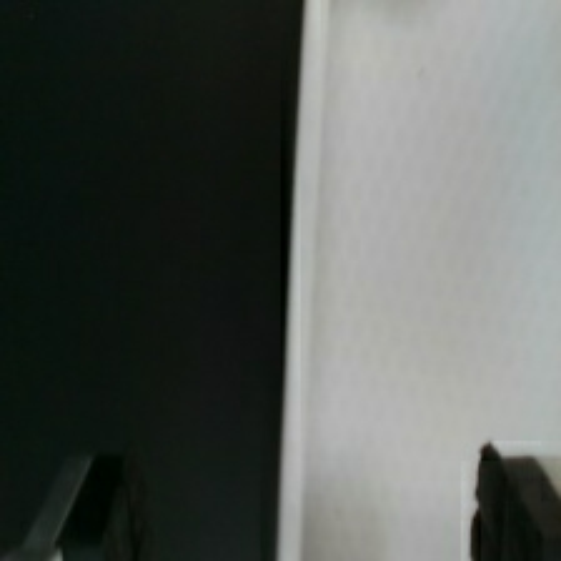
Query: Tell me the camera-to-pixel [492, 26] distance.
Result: Along the camera's viewing axis, pixel [492, 26] is 14.0 cm out.
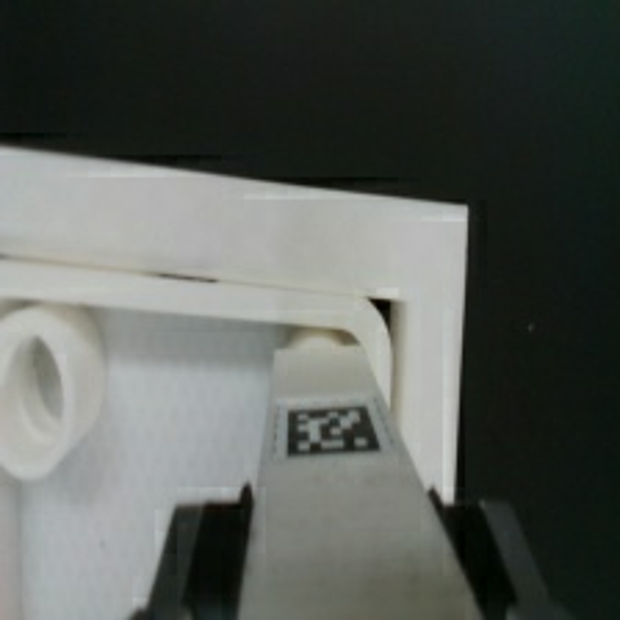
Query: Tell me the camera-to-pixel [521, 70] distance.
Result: Along the camera's viewing axis, pixel [521, 70] is 17.5 cm out.
